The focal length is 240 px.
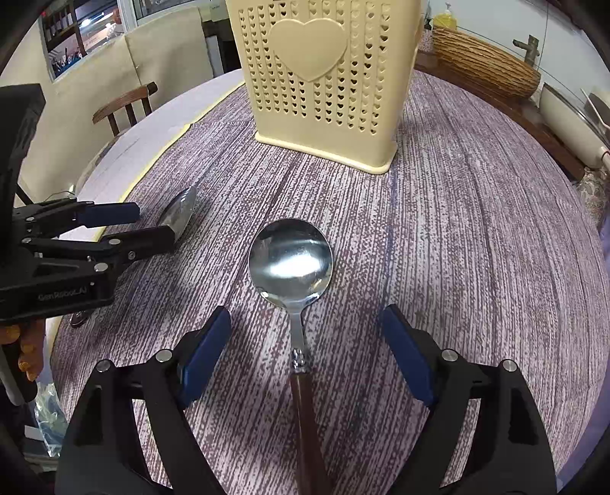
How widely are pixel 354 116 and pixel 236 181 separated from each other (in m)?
0.11

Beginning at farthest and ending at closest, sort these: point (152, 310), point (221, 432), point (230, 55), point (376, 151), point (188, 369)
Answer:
point (230, 55) > point (376, 151) > point (152, 310) > point (221, 432) > point (188, 369)

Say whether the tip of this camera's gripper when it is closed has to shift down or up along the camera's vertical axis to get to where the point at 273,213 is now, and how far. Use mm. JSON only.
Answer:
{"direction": "up", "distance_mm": 59}

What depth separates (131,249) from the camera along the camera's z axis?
4.18 inches

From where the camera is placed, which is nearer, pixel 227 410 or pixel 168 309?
pixel 227 410

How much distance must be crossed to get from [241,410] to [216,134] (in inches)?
10.08

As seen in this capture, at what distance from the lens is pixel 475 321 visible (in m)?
0.11

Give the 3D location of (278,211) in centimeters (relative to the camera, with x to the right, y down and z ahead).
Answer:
(-1.9, -2.4, 16.1)

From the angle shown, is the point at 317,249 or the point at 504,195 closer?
the point at 317,249

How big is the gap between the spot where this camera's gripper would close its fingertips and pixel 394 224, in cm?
8.1

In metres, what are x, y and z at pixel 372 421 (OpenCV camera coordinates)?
(0.033, 0.088, 0.089)

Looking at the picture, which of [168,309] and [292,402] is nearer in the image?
[292,402]

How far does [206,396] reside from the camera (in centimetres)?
9.8

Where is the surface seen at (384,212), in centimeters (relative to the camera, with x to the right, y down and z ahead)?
(5.5, -2.3, 15.7)

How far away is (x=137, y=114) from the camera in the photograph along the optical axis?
554 millimetres

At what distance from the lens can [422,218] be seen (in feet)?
0.50

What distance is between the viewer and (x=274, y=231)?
0.12 metres

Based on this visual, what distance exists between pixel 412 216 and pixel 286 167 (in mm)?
107

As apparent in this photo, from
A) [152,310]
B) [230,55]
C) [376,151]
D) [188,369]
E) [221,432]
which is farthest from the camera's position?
[230,55]

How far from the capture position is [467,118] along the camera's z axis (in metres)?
0.25

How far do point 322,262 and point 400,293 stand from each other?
0.165ft

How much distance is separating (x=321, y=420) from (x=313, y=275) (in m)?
0.07

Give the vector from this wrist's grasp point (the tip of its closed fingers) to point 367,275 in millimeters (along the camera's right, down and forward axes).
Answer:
(35, -19, 4)

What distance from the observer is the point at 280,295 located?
0.12 m

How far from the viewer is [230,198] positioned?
0.563 feet

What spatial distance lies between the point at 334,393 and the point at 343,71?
0.19 metres

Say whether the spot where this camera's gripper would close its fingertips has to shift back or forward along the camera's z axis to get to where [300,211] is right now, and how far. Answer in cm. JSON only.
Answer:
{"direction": "forward", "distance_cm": 3.1}
